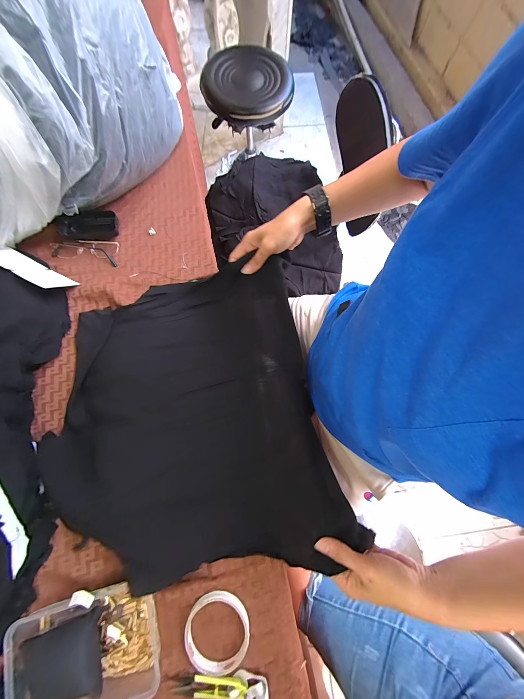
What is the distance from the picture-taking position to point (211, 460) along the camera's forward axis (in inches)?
14.45

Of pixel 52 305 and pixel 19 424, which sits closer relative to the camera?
pixel 19 424

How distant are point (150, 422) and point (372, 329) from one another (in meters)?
0.33

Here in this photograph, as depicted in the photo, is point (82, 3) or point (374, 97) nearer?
point (82, 3)

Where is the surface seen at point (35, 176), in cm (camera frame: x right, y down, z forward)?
(-31.9, -24.4, 33.5)

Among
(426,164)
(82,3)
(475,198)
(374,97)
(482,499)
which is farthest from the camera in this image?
(374,97)

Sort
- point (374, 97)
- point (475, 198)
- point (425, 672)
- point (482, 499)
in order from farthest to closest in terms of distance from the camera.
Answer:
1. point (374, 97)
2. point (425, 672)
3. point (482, 499)
4. point (475, 198)

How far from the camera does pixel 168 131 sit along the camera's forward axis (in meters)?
0.49

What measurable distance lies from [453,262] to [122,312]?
0.48 meters

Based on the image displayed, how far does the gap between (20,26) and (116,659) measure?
79.1 cm

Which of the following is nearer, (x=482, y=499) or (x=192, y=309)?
(x=482, y=499)

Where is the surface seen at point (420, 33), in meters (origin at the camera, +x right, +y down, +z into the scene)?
(0.899, -1.789, 1.342)

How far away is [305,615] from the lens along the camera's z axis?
49.8cm

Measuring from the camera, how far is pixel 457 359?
198 millimetres

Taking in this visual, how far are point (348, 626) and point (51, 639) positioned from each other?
1.633 ft

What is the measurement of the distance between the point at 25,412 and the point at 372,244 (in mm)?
1398

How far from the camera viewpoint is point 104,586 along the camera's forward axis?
337 mm

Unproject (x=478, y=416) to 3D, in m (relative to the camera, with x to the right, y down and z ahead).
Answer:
(0.185, 0.057, 0.202)

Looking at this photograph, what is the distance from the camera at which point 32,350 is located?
0.39 metres

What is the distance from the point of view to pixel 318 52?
1517mm

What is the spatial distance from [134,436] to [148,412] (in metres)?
0.04

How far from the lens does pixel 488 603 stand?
0.25 metres

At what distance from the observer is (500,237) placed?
0.17 m
